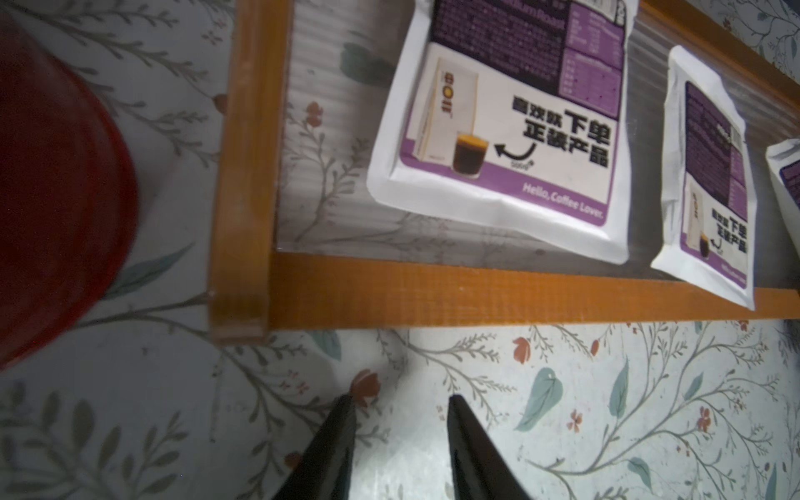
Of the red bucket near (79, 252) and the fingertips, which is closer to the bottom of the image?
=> the fingertips
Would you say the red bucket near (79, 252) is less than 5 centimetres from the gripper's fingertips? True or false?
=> false
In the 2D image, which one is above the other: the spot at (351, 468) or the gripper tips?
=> the gripper tips
